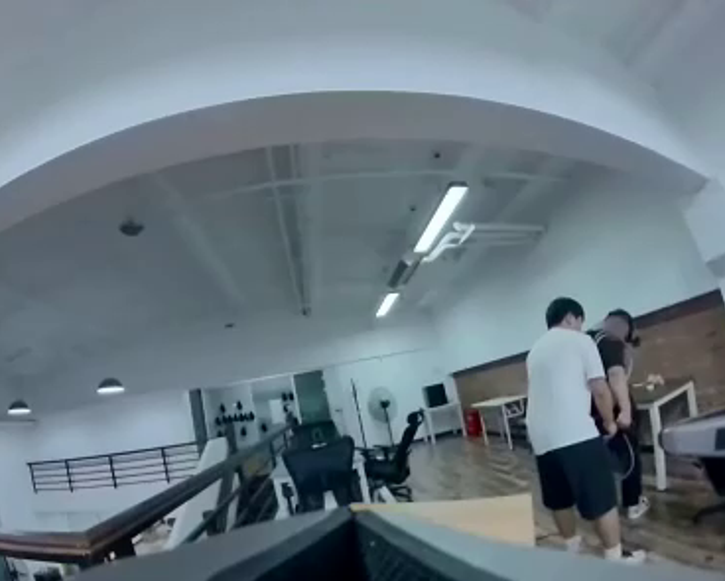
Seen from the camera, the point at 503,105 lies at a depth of 1.03 m.
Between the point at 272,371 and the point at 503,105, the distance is 5.17 m.
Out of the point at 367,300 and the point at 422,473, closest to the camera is the point at 422,473.
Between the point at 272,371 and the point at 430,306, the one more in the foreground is the point at 272,371.
